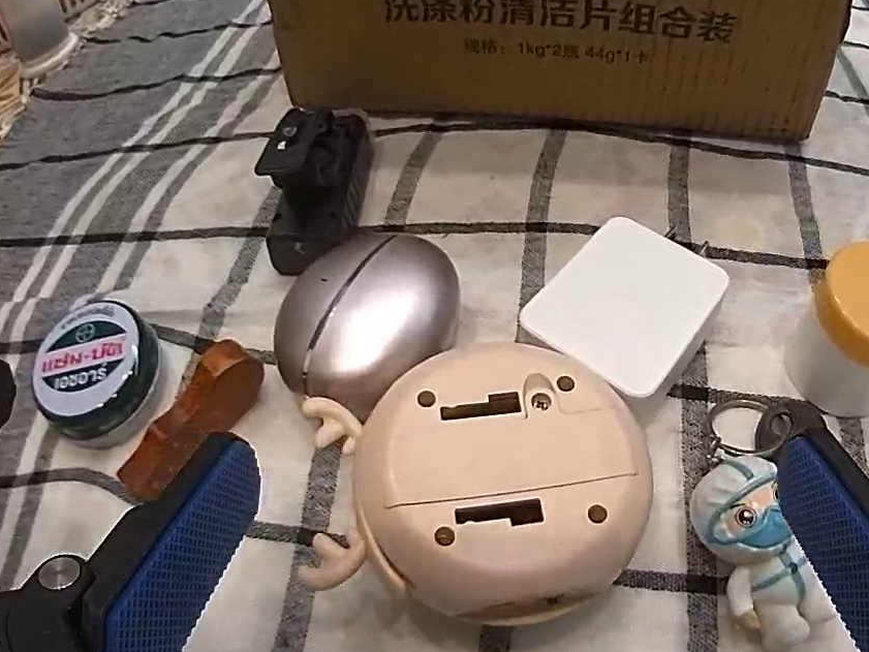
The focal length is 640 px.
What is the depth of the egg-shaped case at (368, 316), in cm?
18.4
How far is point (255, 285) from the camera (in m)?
0.21
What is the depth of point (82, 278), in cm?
21.3
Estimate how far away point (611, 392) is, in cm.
15.2
